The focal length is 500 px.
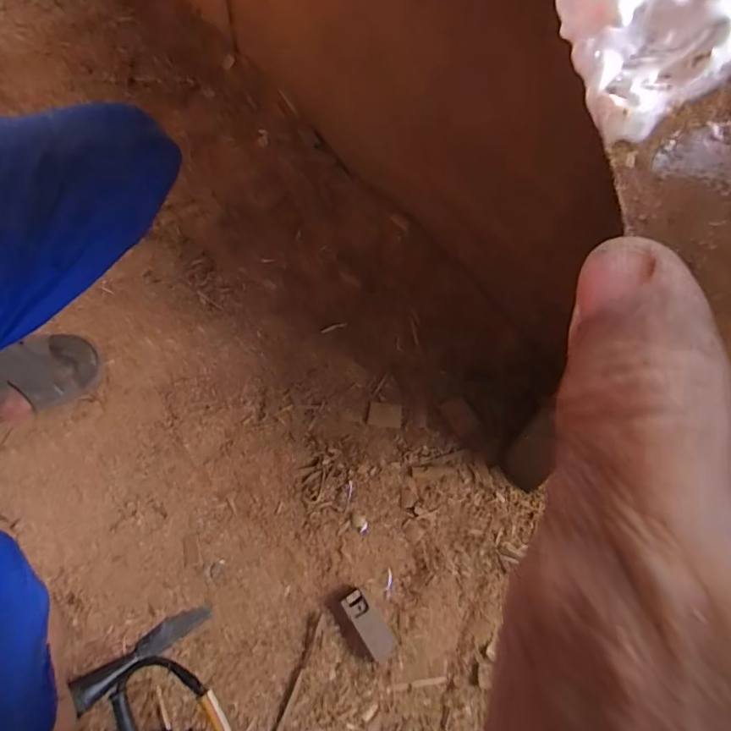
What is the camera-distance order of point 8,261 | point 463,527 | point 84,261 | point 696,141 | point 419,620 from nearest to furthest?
point 696,141, point 8,261, point 84,261, point 419,620, point 463,527

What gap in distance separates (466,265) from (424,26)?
334 millimetres

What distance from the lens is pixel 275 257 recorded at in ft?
2.878

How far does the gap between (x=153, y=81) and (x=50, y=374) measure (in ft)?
2.307

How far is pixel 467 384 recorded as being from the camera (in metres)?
0.752

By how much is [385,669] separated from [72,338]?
24.16 inches

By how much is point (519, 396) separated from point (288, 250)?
1.521 ft

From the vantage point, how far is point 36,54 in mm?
1123

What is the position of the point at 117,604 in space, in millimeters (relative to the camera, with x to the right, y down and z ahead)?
(-291, 280, 585)

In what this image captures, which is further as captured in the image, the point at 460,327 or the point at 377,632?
the point at 460,327

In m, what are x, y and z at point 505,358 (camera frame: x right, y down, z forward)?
(0.211, -0.011, 0.751)

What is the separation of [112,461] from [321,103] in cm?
76.5

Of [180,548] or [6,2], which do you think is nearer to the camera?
[180,548]

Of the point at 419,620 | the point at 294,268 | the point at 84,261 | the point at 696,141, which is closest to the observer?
the point at 696,141

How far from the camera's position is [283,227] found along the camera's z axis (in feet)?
2.983

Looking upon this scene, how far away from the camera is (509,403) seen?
2.404 feet

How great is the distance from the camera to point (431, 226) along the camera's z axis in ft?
2.691

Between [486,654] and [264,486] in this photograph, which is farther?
[264,486]

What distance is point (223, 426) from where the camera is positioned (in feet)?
2.365

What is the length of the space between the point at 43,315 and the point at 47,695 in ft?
1.277

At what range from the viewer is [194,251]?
2.867 feet

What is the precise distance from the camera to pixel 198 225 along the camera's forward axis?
903 mm

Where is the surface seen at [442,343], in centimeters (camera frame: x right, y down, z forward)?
(11.9, -3.5, 77.5)
